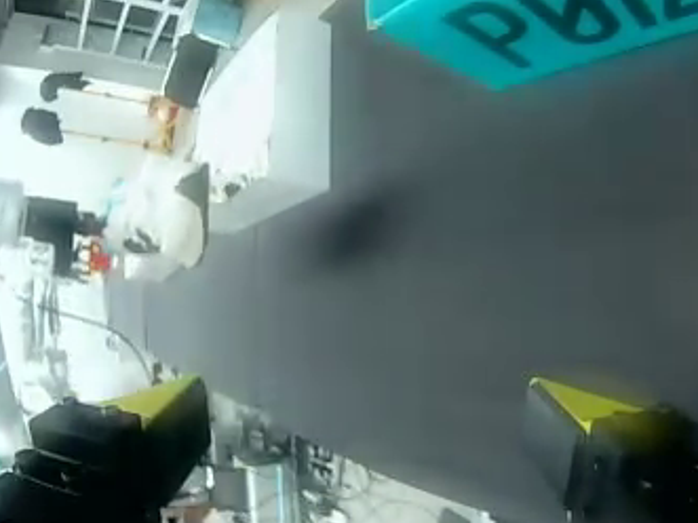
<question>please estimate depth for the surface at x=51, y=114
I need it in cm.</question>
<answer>362.4 cm.</answer>
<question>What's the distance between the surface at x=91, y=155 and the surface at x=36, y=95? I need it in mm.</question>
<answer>They're about 991 mm apart.</answer>
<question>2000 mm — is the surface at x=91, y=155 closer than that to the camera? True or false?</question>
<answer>false</answer>
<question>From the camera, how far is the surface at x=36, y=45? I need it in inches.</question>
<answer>Approximately 142.5 in.</answer>
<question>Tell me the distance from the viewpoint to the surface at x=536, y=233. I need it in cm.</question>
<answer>Roughly 35.7 cm.</answer>
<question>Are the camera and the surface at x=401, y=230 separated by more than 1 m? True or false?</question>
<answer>false</answer>
